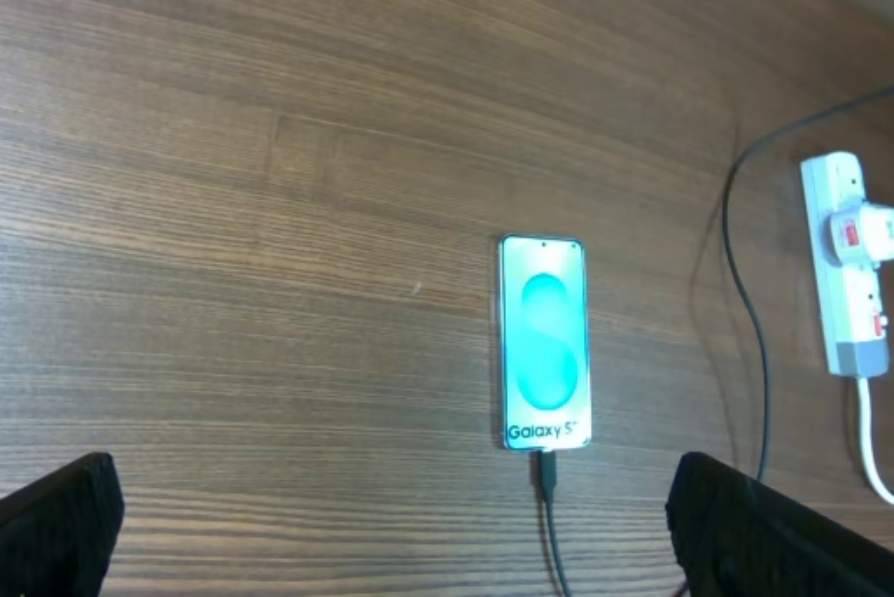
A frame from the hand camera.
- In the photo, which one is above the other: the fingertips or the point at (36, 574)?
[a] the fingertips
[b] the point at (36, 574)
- [a] the fingertips
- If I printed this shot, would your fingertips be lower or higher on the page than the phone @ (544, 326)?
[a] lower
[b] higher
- [a] lower
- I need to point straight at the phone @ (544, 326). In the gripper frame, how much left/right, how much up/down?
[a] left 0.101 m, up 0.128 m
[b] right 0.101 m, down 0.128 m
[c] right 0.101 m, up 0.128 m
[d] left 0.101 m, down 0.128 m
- [b] right 0.101 m, down 0.128 m
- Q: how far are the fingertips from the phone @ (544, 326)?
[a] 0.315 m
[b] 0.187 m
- [a] 0.315 m
